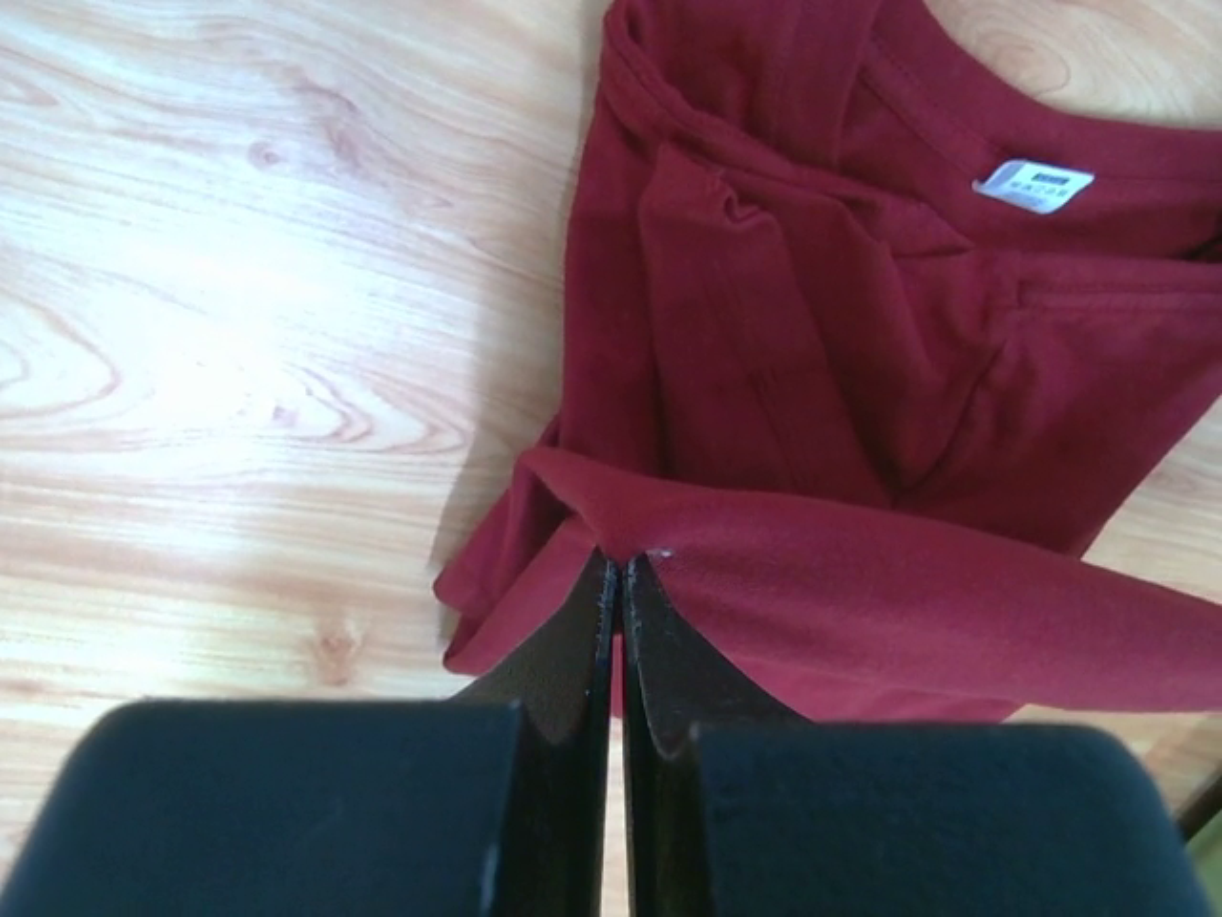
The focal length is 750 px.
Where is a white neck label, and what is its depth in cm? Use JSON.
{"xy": [1033, 184], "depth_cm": 23.5}
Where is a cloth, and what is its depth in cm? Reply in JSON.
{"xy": [802, 325], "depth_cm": 26.0}
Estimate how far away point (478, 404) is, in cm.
23.7
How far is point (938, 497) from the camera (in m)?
0.299
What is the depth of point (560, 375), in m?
0.239
